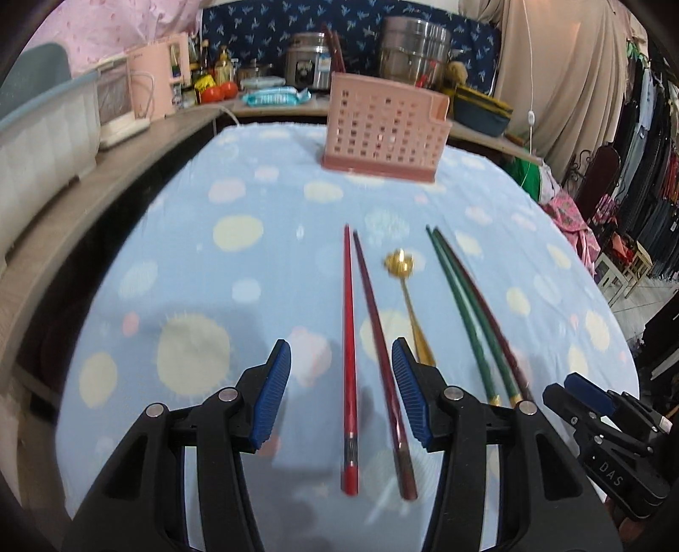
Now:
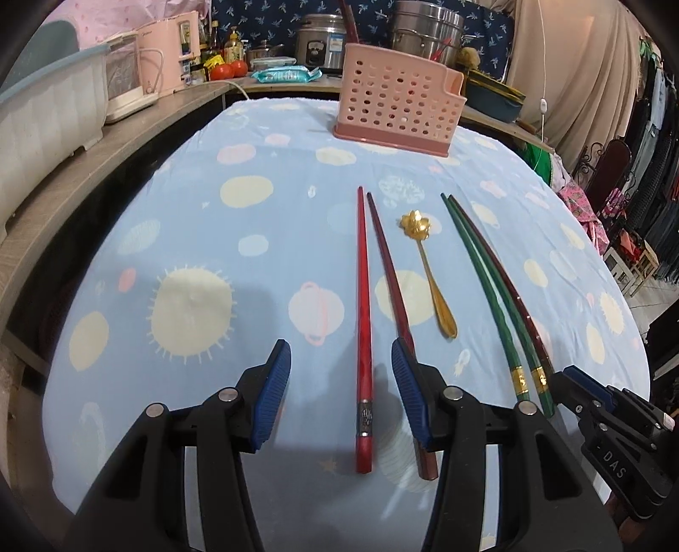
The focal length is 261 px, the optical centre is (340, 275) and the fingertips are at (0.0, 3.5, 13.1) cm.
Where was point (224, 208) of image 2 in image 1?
[217, 251]
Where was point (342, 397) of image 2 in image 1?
[331, 432]
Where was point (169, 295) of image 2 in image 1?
[171, 339]
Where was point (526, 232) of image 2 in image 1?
[510, 258]
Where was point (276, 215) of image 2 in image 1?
[266, 258]
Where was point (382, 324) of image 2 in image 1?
[366, 365]
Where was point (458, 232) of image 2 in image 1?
[441, 266]
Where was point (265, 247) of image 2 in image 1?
[258, 293]
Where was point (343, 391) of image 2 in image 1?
[331, 427]
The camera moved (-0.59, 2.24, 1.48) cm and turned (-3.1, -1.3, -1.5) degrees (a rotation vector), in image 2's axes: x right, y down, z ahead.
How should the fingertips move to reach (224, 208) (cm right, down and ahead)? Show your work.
Same point in image 1: (217, 251)
Lens distortion: too large to triangulate
Estimated depth ≈ 21.3 cm
Right of the camera ≈ -10.4 cm
Down from the camera ≈ -6.0 cm
Offset = (right, down, depth) - fingertips = (-10.4, -6.0, 21.3) - (0.0, 3.5, 13.1) = (-10.4, -9.5, 8.2) cm
Between the fingers? no
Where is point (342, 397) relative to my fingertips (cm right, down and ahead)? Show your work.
Same point in image 1: (331, 432)
Lens distortion: too large to triangulate
Estimated depth ≈ 12.8 cm
Right of the camera ≈ 0.1 cm
Down from the camera ≈ 6.5 cm
Offset = (right, down, depth) - fingertips = (0.1, 6.5, 12.8) - (0.0, 3.5, 13.1) = (0.1, 3.0, -0.3) cm
Between the fingers? no
